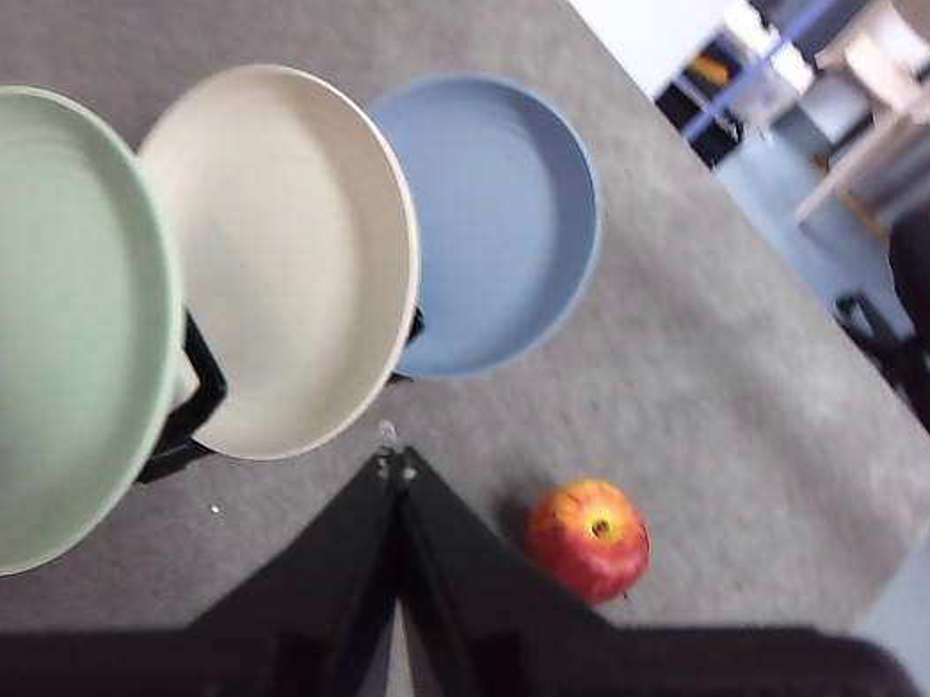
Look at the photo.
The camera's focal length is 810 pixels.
> how far r the fingers from the green plate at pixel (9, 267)
Answer in inches. Answer in a sentence.
The green plate is 11.7 inches away.
> For the next grasp on the apple, shift left or shift right? Answer in a sentence.
For the apple, it's right.
> Compute the depth of the apple in camera coordinates. Answer in inches. Answer in a sentence.
It's 18.9 inches away.
